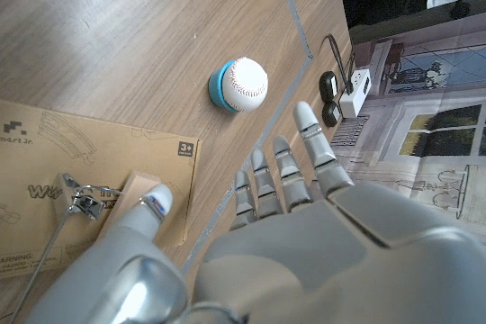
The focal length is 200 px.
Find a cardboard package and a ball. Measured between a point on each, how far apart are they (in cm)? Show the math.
Cardboard package: pixel (25, 143), depth ~ 16.4 cm
Ball: pixel (245, 77), depth ~ 28.0 cm
Difference across the image ~ 20.5 cm
Depth difference = 28.0 - 16.4 = 11.6 cm
Total distance = sqrt(difference across the image**2 + depth difference**2) = sqrt(20.5**2 + 11.6**2) = 23.6 cm
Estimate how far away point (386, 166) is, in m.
0.50
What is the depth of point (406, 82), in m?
0.64
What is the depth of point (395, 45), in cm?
69.9
